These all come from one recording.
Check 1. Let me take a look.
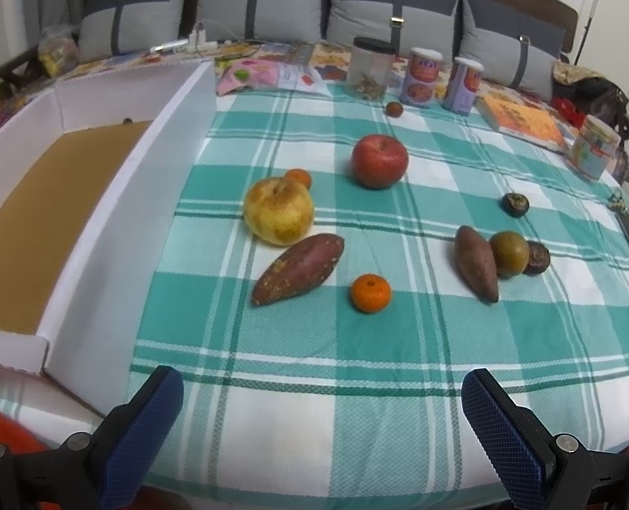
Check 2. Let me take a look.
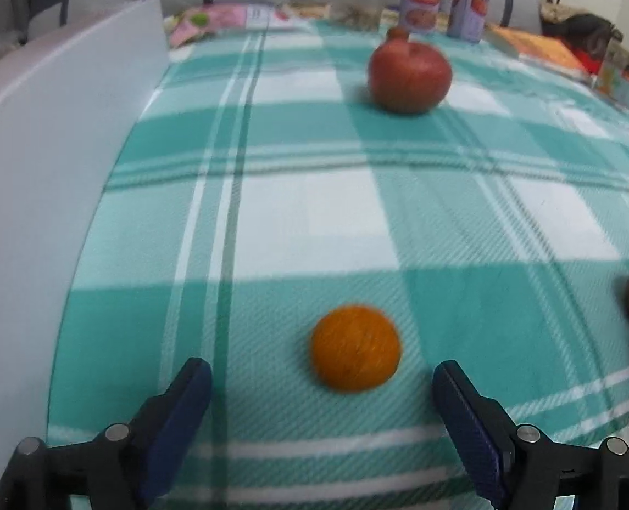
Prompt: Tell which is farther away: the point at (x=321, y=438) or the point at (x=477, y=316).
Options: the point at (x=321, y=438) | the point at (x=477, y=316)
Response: the point at (x=477, y=316)

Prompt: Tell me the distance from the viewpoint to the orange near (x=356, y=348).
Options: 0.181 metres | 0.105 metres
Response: 0.105 metres

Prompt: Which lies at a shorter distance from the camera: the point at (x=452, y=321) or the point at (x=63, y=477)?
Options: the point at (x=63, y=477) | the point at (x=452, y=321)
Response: the point at (x=63, y=477)

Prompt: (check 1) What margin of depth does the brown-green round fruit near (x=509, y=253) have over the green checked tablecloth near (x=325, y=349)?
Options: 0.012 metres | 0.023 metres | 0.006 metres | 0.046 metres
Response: 0.046 metres

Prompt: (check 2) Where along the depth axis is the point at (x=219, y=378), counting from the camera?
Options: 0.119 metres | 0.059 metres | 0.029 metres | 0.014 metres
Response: 0.119 metres

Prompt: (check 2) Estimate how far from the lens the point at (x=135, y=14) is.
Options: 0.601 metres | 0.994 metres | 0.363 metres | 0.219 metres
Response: 0.219 metres

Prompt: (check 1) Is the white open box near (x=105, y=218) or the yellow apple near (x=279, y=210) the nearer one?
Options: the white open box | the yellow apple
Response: the white open box

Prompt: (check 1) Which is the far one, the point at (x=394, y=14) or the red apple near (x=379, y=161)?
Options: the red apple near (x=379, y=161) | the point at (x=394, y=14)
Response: the point at (x=394, y=14)

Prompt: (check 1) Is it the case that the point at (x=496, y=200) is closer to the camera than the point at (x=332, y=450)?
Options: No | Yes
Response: No

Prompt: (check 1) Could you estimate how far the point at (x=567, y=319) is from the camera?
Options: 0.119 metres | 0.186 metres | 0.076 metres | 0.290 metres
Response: 0.290 metres

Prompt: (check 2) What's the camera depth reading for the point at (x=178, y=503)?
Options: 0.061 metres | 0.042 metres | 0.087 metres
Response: 0.087 metres

